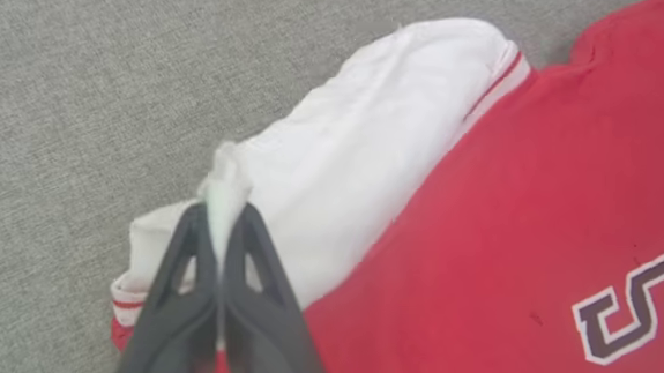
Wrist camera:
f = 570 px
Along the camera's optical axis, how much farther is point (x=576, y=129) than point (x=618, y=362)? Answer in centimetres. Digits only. 3.8
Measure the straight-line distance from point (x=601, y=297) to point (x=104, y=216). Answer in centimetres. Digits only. 18.6
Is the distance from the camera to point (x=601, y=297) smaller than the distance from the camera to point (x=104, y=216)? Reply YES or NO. NO
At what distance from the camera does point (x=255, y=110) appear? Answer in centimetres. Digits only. 22.7
